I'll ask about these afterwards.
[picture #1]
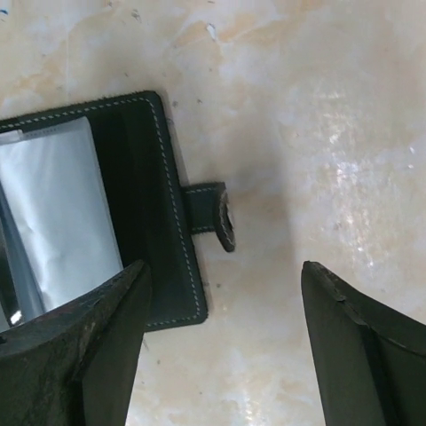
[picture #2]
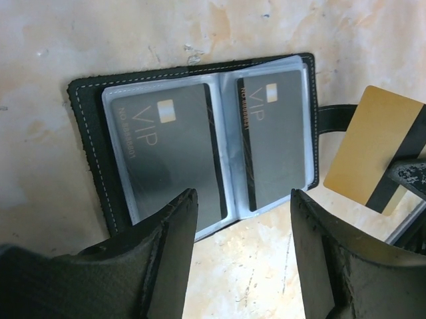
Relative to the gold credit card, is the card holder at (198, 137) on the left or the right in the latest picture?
left
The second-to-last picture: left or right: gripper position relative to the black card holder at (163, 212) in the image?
right
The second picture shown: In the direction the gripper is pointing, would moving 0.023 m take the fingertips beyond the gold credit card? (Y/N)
N
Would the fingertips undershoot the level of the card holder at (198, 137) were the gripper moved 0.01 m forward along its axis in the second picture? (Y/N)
Y
